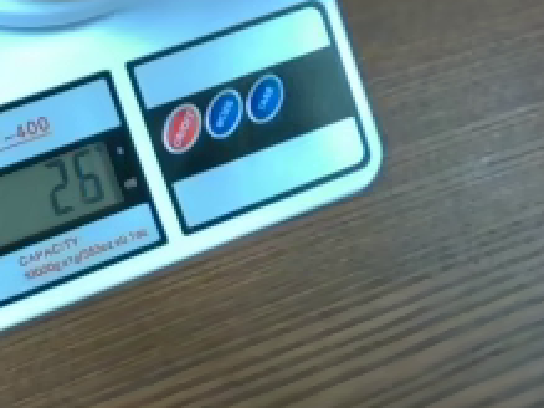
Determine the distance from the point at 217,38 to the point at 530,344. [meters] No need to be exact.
0.15
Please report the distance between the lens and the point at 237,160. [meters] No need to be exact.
0.26
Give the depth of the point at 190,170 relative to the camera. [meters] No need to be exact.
0.25
